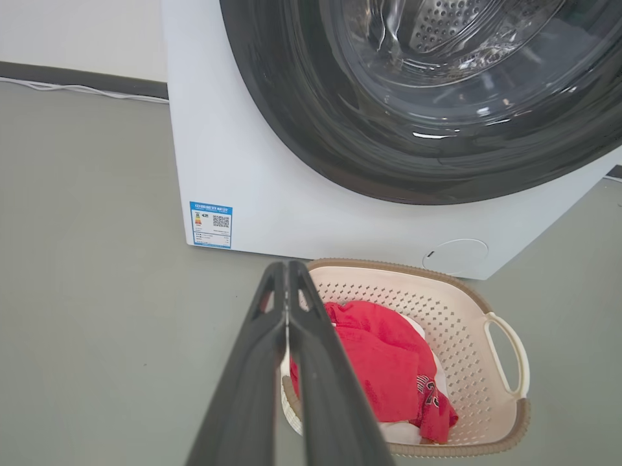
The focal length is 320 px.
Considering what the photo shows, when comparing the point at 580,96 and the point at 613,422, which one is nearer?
the point at 580,96

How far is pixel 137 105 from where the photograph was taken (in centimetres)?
87.6

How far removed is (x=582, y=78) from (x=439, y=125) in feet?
0.486

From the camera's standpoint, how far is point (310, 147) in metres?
0.390

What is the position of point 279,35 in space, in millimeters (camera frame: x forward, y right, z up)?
(300, -31, 193)

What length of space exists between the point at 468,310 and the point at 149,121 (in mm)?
880

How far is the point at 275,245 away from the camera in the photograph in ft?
1.889

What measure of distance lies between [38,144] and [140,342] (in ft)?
1.955

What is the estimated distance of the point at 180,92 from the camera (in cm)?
35.8

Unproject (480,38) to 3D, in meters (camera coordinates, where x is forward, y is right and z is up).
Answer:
(0.353, 0.190, 0.218)

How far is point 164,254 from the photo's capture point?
578 millimetres

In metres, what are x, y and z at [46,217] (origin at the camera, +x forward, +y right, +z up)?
(0.578, -0.521, 0.029)

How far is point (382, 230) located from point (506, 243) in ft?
0.747

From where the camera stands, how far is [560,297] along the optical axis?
719 millimetres

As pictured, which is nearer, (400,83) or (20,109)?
(400,83)

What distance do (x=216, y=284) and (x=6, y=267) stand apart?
0.364m

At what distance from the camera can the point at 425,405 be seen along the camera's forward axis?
454 millimetres

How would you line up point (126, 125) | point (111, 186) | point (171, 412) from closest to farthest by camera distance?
point (171, 412)
point (111, 186)
point (126, 125)

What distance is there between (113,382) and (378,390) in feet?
1.204

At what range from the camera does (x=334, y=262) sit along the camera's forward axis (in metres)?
0.465

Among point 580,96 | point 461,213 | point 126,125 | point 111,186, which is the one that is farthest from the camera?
point 126,125

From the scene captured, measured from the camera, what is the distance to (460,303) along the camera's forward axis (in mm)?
497

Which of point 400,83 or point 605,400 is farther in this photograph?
point 605,400
